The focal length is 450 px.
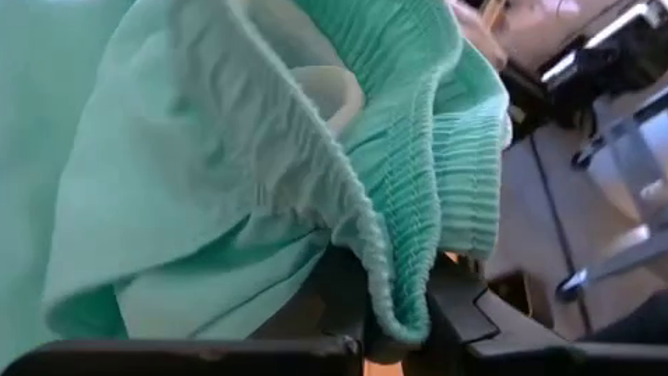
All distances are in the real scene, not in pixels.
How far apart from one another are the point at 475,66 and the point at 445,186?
3.7cm

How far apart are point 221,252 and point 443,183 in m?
0.072

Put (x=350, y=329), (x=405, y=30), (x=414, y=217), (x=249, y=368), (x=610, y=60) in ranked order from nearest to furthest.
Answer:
(x=249, y=368)
(x=350, y=329)
(x=414, y=217)
(x=405, y=30)
(x=610, y=60)

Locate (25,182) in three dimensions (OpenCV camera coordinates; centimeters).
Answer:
(-14.3, -0.3, 20.5)

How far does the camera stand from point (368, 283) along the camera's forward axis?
7.7cm

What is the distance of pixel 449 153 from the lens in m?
0.102

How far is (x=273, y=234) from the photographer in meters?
0.127

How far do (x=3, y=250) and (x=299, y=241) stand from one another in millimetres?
157

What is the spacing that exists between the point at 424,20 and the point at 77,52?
0.184m

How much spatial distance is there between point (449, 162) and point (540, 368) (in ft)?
0.212

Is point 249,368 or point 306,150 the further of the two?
point 306,150

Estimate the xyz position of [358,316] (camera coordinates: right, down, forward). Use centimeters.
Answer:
(0.3, 1.8, 6.6)

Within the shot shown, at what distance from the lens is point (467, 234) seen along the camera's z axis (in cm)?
9.5

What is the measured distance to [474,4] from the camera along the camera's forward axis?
1.918 feet

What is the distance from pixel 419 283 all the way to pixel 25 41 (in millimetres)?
236

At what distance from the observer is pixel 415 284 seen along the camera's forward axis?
0.078 metres

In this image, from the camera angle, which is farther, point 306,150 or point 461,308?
point 306,150

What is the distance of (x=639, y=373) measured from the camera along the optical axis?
0.036 m

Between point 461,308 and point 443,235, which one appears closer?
point 461,308

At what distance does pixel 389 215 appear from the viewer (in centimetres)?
9.5

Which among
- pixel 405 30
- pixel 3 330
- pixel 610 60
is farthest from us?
pixel 610 60

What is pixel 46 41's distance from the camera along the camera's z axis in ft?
0.714

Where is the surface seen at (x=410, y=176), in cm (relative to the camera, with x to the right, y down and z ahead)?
(1.6, -0.2, 9.4)
